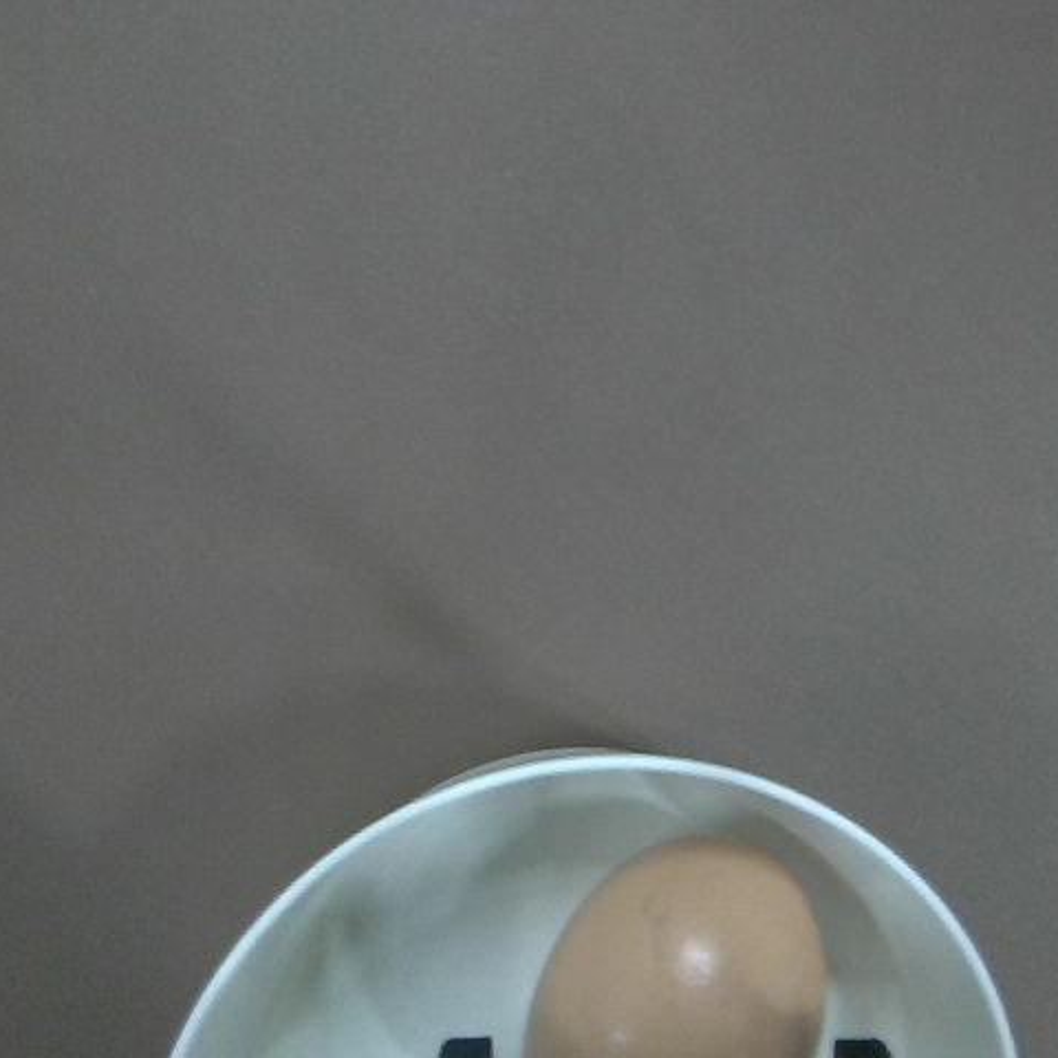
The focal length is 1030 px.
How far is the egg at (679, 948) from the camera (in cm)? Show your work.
Actual size ≈ 4.0 cm
Edge pixels: (556, 948), (823, 948)
Apparent size = 823 - 556 = 267 px
Depth = focal length · actual size / apparent size = 1030 · 4.0 / 267 = 15.4 cm
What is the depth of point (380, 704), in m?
0.17
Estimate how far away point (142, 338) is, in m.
0.17
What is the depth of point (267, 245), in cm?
16.7
